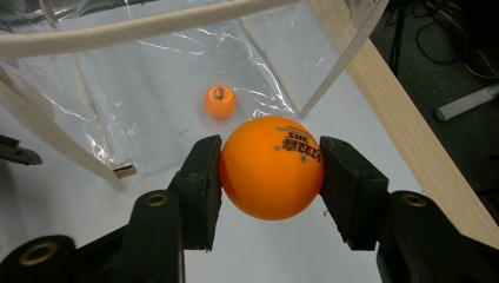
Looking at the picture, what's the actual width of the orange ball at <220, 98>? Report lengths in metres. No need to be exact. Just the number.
0.04
